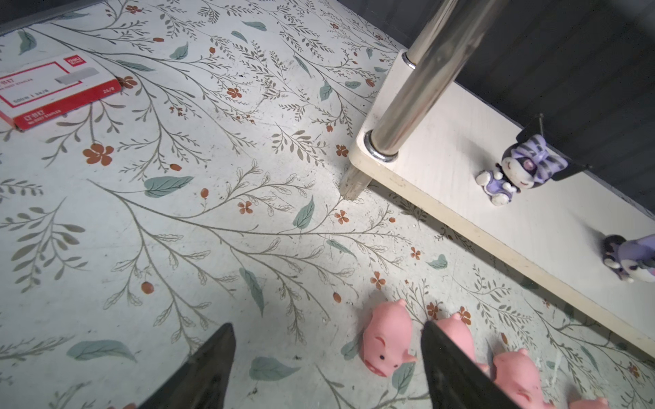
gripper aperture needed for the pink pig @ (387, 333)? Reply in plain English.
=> The pink pig @ (387, 333) is approximately 3.5cm in width.
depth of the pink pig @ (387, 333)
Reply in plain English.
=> The camera sees the pink pig @ (387, 333) at a depth of 16.0cm.
